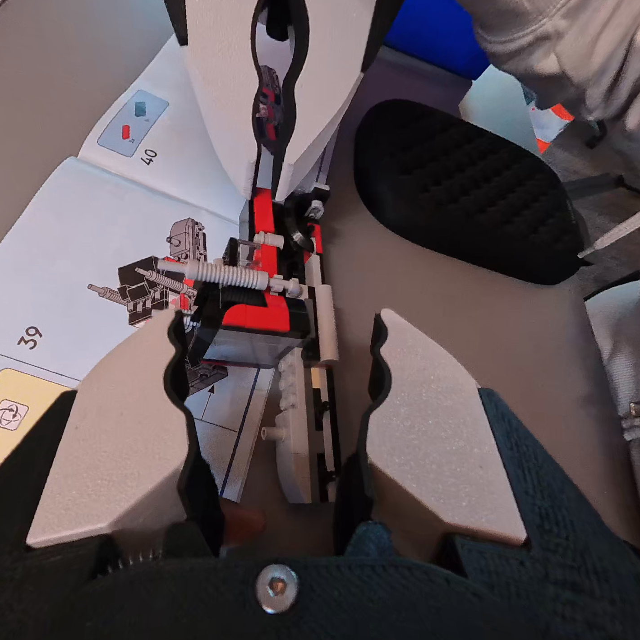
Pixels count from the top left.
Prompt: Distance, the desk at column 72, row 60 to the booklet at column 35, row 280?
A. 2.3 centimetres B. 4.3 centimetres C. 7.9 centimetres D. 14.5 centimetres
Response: D. 14.5 centimetres

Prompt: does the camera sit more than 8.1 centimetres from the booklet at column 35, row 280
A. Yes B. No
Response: A. Yes

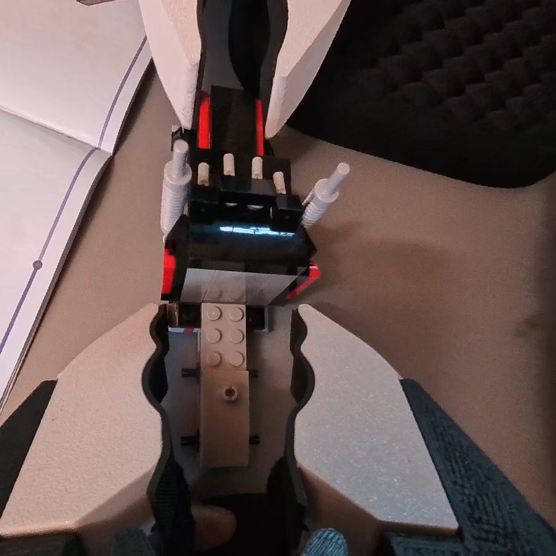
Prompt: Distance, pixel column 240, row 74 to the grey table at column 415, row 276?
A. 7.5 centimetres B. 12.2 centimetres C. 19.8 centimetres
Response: B. 12.2 centimetres

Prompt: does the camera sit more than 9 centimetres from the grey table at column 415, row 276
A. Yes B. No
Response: A. Yes

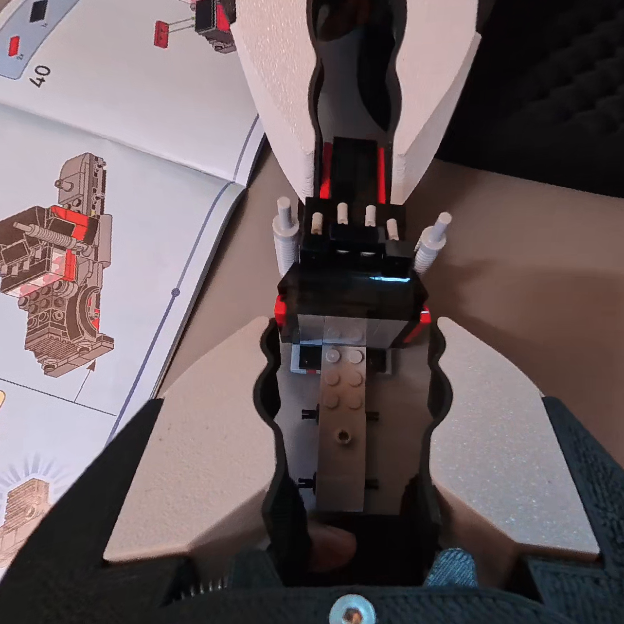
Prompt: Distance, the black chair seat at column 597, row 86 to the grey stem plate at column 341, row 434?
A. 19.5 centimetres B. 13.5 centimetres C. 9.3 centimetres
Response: A. 19.5 centimetres

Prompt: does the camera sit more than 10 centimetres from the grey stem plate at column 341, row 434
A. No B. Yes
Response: B. Yes

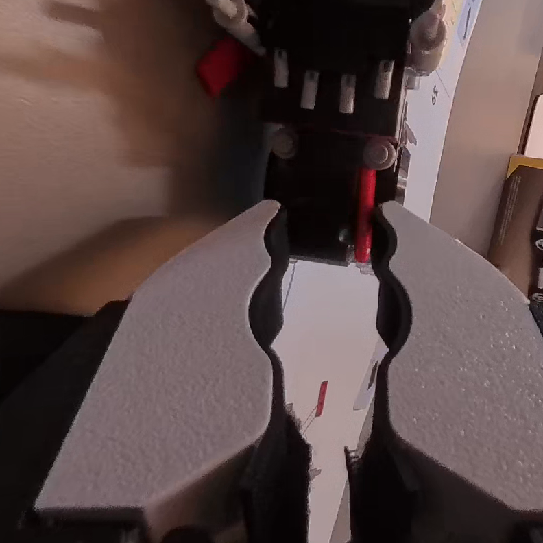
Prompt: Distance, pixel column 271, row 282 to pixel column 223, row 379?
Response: 2.7 centimetres.

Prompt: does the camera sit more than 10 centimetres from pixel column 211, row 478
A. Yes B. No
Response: B. No

